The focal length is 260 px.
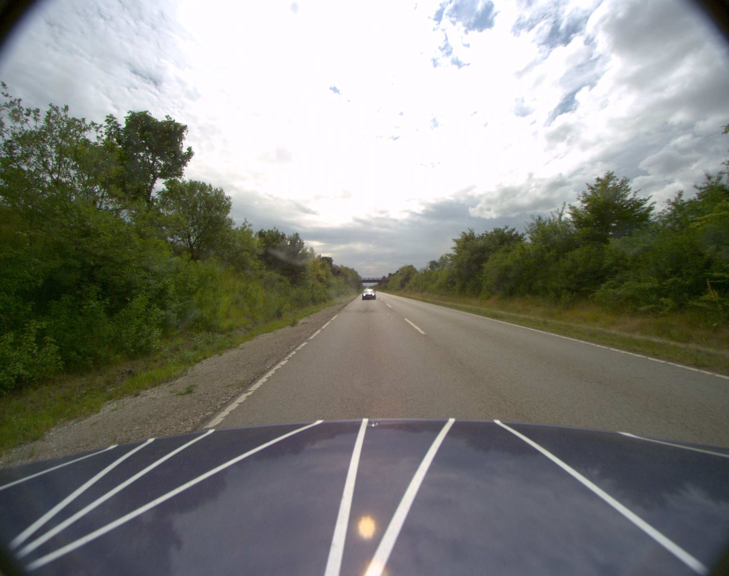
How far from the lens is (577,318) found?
11060 millimetres

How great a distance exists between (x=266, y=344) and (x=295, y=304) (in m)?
12.0

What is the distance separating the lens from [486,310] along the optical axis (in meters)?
16.3

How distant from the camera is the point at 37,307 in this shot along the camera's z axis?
233 inches

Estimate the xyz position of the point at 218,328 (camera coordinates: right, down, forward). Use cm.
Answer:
(-563, 143, 978)

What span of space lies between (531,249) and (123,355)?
1892 centimetres

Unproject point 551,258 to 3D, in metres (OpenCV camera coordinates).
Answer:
(10.18, -1.76, 14.06)

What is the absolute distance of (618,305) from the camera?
998 centimetres

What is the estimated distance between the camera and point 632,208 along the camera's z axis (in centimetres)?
1319

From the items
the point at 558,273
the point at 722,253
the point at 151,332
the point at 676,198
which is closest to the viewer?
the point at 151,332

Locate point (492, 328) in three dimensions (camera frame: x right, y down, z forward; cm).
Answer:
(470, 139, 951)

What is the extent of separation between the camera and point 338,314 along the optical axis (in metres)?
16.9

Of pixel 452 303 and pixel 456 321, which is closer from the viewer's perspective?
pixel 456 321

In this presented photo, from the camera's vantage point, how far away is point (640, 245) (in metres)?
10.1

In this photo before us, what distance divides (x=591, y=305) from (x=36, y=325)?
17704 millimetres

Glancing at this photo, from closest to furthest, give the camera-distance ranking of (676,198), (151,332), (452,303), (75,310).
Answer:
(75,310) → (151,332) → (676,198) → (452,303)

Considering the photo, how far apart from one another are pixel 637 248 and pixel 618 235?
438 cm

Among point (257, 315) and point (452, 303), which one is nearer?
point (257, 315)

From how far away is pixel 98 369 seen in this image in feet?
17.4

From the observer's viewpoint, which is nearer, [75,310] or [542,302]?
[75,310]

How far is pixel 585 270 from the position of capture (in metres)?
12.1

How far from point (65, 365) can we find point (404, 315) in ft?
40.6

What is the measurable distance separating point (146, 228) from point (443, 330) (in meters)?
10.7
